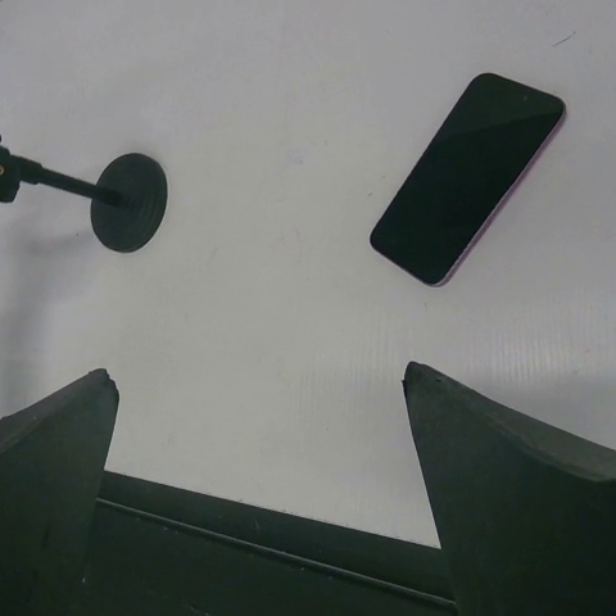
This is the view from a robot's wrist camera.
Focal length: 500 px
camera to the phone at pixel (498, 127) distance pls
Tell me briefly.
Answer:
0.342 m or so.
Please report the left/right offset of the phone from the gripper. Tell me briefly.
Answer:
Something like 0.162 m right.
